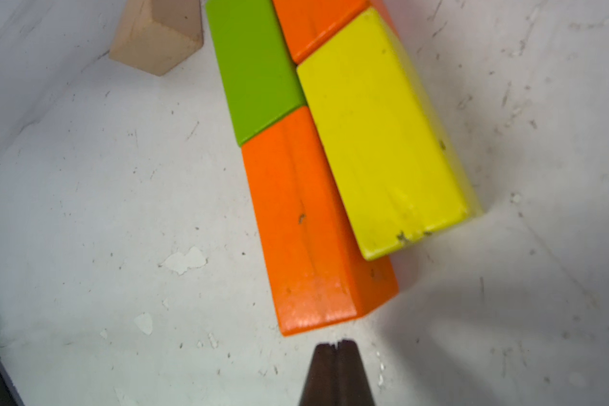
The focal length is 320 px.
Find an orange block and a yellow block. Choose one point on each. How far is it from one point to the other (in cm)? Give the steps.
Orange block: pixel (330, 287), depth ~ 8.9 cm
Yellow block: pixel (401, 177), depth ~ 8.2 cm
Gap in the image plane ~ 3.4 cm
Depth gap = 8.9 - 8.2 = 0.7 cm
Straight-line distance = sqrt(gap in the image plane**2 + depth gap**2) = sqrt(3.4**2 + 0.7**2) = 3.5 cm
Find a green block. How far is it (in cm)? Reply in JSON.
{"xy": [263, 89], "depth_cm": 10.9}
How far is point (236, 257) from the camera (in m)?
0.150
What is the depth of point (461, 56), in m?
0.106
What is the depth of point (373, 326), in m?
0.114
